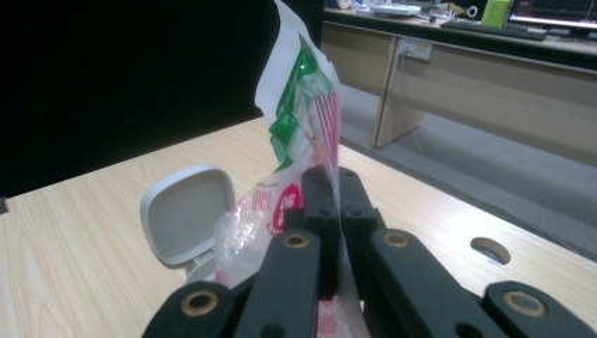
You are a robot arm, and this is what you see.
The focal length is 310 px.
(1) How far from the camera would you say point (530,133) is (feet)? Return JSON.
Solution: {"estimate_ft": 4.6}
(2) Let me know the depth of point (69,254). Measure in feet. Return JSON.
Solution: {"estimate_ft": 1.2}
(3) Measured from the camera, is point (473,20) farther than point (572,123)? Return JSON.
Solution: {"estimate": true}
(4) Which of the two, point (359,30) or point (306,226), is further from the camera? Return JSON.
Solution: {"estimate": "point (359,30)"}
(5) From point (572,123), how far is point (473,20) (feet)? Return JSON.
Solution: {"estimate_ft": 2.9}
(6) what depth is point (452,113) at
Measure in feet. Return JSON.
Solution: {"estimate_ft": 5.3}
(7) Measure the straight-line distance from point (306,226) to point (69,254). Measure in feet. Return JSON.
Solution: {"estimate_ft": 1.4}
